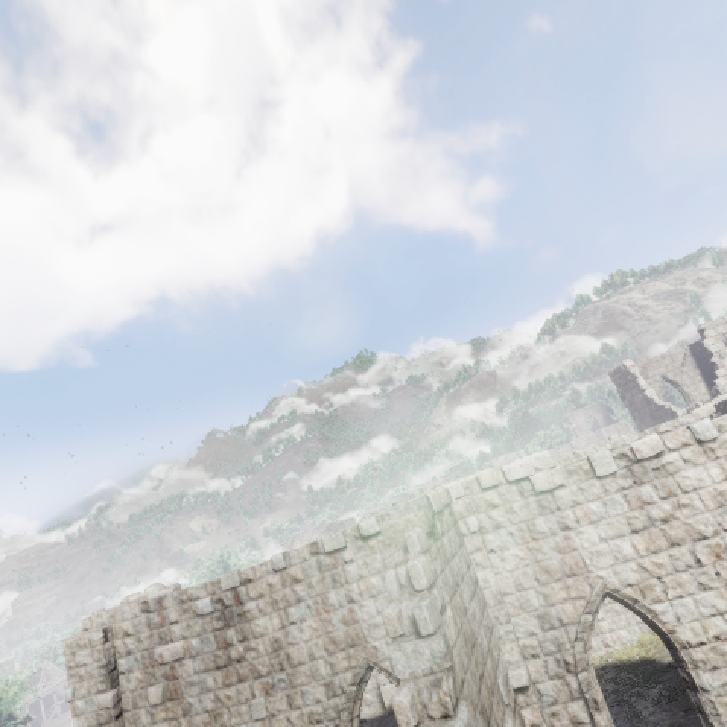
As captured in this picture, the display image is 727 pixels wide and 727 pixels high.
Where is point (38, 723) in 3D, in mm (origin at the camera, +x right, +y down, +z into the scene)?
(-51119, 56753, 74958)

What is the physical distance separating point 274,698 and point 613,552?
27.0ft

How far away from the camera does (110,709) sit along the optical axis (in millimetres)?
11846

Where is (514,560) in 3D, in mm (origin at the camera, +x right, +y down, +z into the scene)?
(3165, 4165, 10223)

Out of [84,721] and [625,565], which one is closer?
[625,565]

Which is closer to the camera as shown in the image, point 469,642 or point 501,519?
point 469,642

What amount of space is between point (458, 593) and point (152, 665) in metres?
8.92

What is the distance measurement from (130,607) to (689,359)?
33.5m

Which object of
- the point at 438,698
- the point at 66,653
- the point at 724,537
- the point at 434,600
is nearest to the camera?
the point at 438,698

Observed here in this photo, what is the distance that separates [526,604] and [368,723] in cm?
1237

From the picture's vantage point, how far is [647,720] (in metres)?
12.6

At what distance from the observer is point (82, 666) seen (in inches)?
484

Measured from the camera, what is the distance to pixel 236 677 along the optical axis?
1151 centimetres

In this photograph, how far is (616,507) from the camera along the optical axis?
390 inches

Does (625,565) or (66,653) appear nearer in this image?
(625,565)

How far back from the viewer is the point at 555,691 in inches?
373

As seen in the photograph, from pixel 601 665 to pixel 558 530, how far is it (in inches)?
399

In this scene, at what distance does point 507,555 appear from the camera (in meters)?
10.3

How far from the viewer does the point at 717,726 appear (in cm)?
874

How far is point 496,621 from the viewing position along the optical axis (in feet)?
32.2

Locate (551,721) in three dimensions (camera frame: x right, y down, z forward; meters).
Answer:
(3.63, 6.96, 9.40)

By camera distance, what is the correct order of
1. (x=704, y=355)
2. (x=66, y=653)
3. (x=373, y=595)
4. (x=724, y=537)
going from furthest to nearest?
1. (x=704, y=355)
2. (x=66, y=653)
3. (x=373, y=595)
4. (x=724, y=537)

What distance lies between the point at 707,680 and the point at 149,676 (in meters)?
12.3
